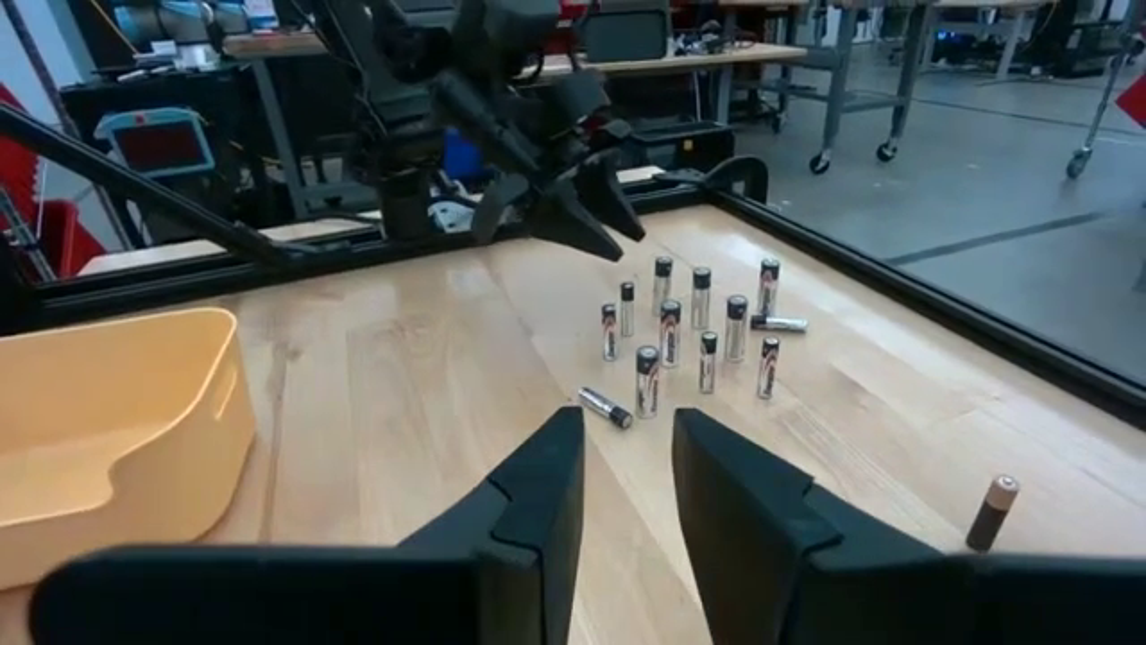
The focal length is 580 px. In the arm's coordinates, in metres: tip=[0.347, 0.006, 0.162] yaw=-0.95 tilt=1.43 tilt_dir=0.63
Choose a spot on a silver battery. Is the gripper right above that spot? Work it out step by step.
Silver battery: at (770, 350)
Where the gripper would land: below the image
Error right in the image ≈ 0.099 m
Error up in the image ≈ 0.229 m
Image right, in the arm's axes = (cos(yaw), sin(yaw)) = (cos(-0.95), sin(-0.95)) = (0.582, -0.813)
Image up, in the arm's axes = (-sin(yaw), cos(yaw)) = (0.813, 0.582)
Move = error right × image right + error up × image up = 0.099 × (0.582, -0.813) + 0.229 × (0.813, 0.582) = (0.244, 0.053) m
Goal = tip + move = (0.347, 0.006) + (0.244, 0.053) = (0.591, 0.059) m
Length of the move = √(0.244² + 0.053²) = 0.250 m
Lined up (within 0.02 m)? 0.250 ≥ 0.02, so no
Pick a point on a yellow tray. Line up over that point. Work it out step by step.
Yellow tray: at (126, 400)
Where the gripper would land: below the image
Error right in the image ≈ -0.323 m
Error up in the image ≈ 0.222 m
Image right, in the arm's axes = (cos(yaw), sin(yaw)) = (cos(-0.95), sin(-0.95)) = (0.582, -0.813)
Image up, in the arm's axes = (-sin(yaw), cos(yaw)) = (0.813, 0.582)
Move = error right × image right + error up × image up = -0.323 × (0.582, -0.813) + 0.222 × (0.813, 0.582) = (-0.008, 0.392) m
Goal = tip + move = (0.347, 0.006) + (-0.008, 0.392) = (0.339, 0.398) m
Length of the move = √((-0.008)² + 0.392²) = 0.392 m
Lined up already (within 0.02 m)? 0.392 ≥ 0.02, so no
